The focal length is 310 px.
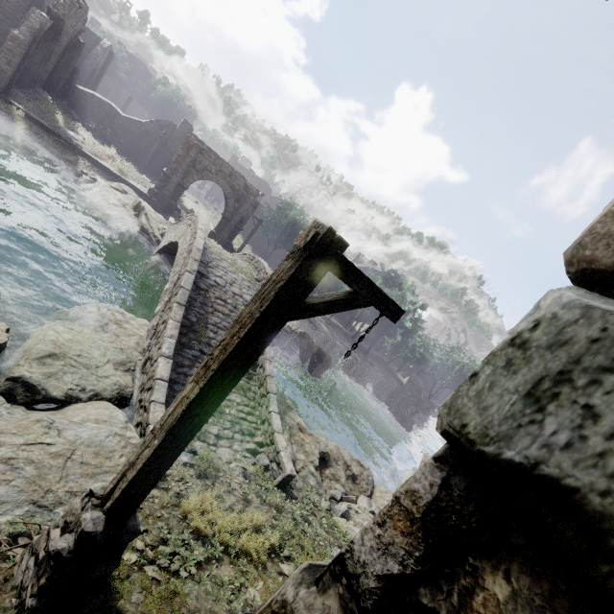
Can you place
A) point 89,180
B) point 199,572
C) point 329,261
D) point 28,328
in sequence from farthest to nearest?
point 89,180 → point 28,328 → point 199,572 → point 329,261

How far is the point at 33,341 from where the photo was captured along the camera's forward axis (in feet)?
22.7

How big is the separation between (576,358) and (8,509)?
6051 millimetres

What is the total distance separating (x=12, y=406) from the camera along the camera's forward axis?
5305 mm

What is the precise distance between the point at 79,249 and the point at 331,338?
27.2 meters

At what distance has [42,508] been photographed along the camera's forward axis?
419 cm

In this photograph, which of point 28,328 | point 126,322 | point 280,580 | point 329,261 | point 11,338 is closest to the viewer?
point 329,261

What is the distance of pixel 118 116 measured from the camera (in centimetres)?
3038

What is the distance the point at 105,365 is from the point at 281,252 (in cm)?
4305

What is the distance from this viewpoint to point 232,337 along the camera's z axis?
9.19ft

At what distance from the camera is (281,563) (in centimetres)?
548

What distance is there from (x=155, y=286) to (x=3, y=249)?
21.4ft

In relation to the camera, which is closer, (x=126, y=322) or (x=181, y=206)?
(x=126, y=322)

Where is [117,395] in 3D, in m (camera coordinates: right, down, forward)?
(-4.49, 2.10, 7.27)

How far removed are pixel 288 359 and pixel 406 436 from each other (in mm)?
17690

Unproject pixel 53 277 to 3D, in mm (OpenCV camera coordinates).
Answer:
(-9731, -1122, 11773)

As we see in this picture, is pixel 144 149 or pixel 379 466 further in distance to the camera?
pixel 144 149

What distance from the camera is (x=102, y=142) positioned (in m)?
28.0

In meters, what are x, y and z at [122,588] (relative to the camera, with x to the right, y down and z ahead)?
(-2.17, 3.31, 3.61)

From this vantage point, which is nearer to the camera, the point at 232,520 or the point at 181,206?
the point at 232,520

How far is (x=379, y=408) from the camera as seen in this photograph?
3303 centimetres

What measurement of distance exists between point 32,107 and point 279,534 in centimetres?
3018

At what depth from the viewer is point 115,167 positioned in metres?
24.0
